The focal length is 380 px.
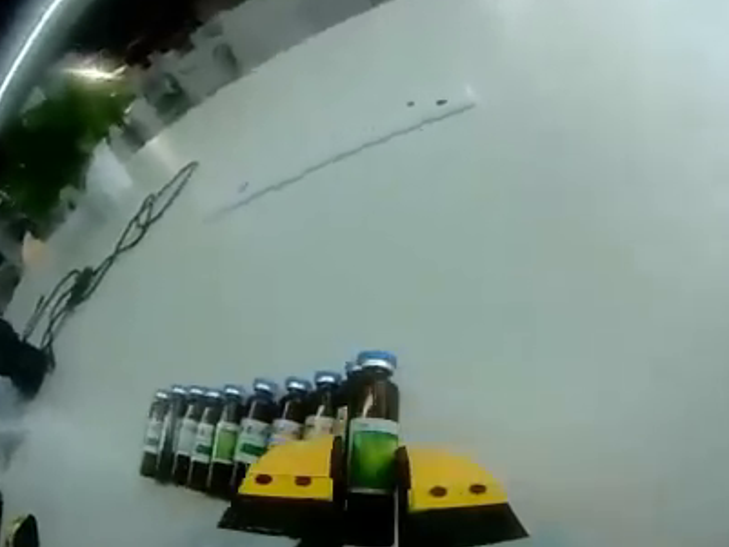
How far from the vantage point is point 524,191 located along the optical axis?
22.0 centimetres

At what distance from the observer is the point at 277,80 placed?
0.624 m

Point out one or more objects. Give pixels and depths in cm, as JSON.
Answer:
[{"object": "bottle", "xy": [371, 427], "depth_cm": 10.8}, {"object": "counter", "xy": [597, 246], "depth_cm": 17.6}]

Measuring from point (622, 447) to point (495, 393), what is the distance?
65 millimetres

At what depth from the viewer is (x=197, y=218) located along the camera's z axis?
0.423 meters

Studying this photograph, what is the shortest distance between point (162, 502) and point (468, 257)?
0.866 feet

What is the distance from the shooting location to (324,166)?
34.8cm

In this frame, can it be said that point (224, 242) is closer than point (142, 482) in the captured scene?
No

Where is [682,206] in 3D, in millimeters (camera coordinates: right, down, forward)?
(177, -35, 158)

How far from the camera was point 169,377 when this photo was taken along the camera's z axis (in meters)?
0.280

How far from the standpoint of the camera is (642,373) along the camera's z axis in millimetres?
131

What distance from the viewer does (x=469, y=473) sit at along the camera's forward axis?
0.282 ft

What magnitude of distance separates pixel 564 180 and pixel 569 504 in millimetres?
182

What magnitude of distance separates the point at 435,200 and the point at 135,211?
565mm

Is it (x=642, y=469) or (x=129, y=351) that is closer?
(x=642, y=469)

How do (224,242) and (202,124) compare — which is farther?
(202,124)

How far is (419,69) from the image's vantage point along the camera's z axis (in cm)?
38.9

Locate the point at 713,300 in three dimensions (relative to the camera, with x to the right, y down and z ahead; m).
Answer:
(0.164, 0.016, 0.125)
